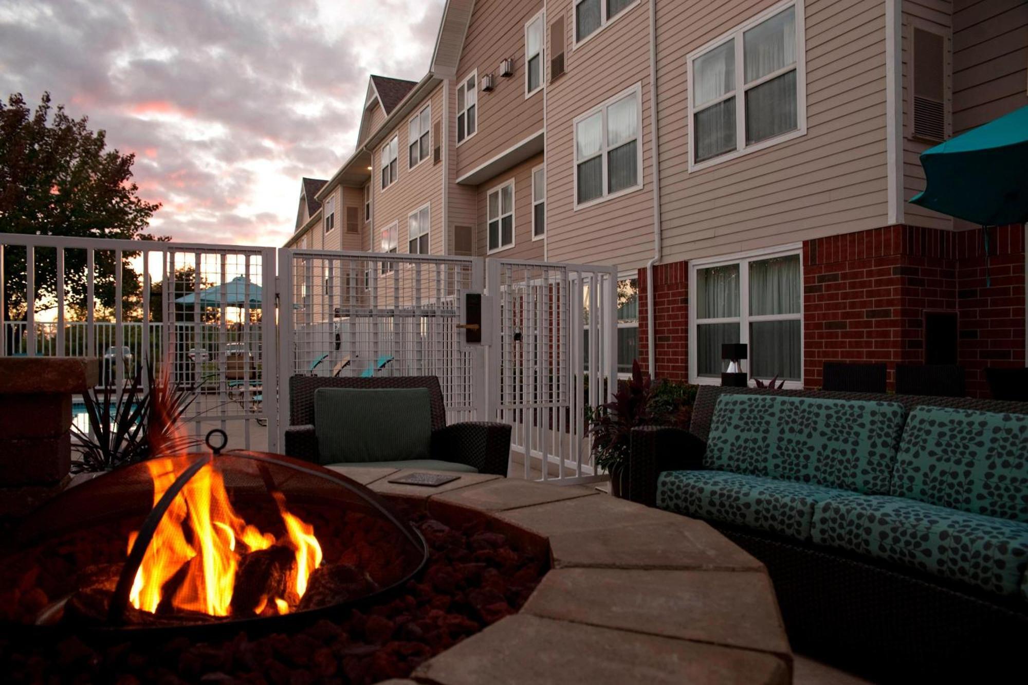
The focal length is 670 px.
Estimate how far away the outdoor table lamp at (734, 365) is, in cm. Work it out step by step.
Opposite edges: (734, 342), (734, 387)
True size ~ 33.4 cm
Size in the image = 387 - 342 = 45 px
Depth = focal length * true size / size in the image = 670 * 33.4 / 45 = 497.3 cm
